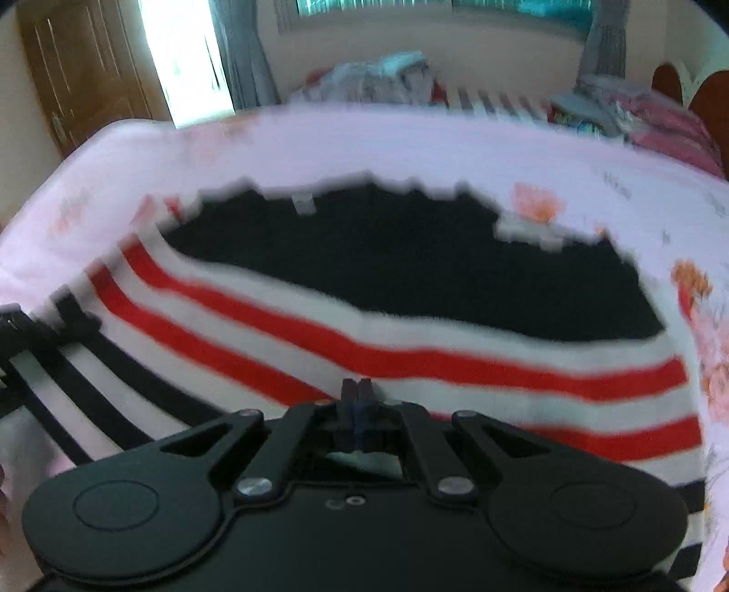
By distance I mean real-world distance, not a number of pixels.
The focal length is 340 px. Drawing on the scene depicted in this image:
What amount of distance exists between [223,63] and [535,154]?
195.8cm

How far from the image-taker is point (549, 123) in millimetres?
1087

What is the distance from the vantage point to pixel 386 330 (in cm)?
18.1

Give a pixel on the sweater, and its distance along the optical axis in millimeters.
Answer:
(410, 273), 214 millimeters

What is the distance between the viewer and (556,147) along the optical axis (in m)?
0.336

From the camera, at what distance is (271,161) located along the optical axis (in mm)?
348

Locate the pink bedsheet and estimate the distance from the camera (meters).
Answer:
[410,150], 0.336 meters

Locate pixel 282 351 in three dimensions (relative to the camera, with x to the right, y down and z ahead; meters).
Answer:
(-0.042, 0.022, 0.177)

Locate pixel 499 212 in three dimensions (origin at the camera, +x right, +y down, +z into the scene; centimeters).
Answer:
(11.4, -8.0, 25.4)

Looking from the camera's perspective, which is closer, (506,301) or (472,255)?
(506,301)

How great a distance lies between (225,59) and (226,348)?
199.9 centimetres

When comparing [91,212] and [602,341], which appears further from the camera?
[91,212]

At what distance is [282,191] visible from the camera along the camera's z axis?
0.992 feet

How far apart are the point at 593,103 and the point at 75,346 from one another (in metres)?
1.417

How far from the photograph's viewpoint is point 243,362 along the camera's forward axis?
0.174 m

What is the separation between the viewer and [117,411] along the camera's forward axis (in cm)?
16.2

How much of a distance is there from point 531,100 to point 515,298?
1.723 meters

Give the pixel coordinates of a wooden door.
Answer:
(78, 68)

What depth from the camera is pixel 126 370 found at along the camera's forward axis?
178 mm

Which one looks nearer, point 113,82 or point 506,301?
point 506,301
